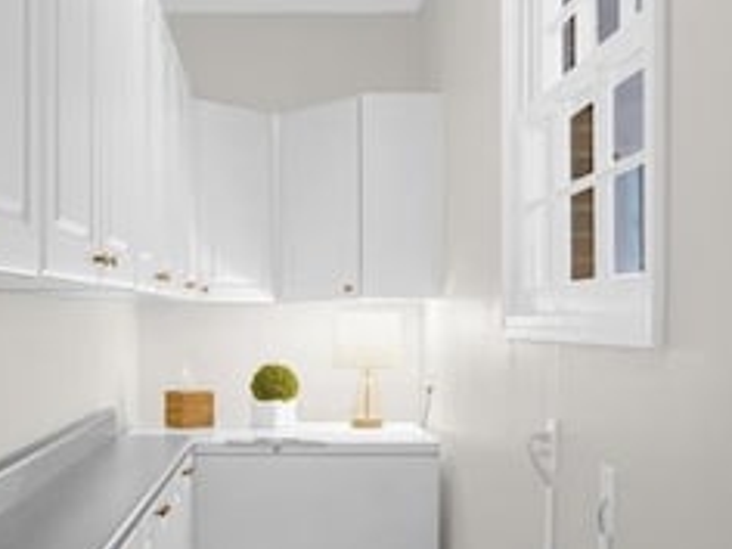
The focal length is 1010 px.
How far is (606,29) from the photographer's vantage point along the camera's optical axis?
2382 mm

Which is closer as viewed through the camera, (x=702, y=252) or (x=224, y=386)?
(x=702, y=252)

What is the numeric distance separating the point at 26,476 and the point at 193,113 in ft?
6.38

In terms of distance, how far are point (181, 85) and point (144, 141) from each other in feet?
3.01

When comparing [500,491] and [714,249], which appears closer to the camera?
[714,249]

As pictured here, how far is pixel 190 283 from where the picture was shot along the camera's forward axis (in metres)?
3.49

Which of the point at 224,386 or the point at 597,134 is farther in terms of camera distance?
the point at 224,386

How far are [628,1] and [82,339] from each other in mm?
2022

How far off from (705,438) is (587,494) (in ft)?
1.92

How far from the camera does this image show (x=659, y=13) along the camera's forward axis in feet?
5.61

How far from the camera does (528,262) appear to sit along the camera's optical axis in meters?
2.80

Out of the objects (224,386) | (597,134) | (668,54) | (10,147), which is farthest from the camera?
(224,386)

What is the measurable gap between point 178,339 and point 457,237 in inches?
55.6

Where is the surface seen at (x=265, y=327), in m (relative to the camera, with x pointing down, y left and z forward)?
(0.23, 0.45, 4.38)

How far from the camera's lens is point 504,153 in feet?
9.41

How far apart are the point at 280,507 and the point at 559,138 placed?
1.67 m

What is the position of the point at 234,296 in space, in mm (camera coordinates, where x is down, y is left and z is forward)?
(88, 536, 3988)

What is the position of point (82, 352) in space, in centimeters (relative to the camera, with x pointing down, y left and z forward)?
(26, 95, 325)

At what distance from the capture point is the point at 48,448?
262cm

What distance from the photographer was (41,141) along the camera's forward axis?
1.54 m

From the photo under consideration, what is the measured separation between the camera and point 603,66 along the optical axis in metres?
2.17

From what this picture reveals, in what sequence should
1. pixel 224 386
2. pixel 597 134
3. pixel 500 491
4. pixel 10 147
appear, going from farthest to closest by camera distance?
pixel 224 386, pixel 500 491, pixel 597 134, pixel 10 147

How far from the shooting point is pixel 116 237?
221cm
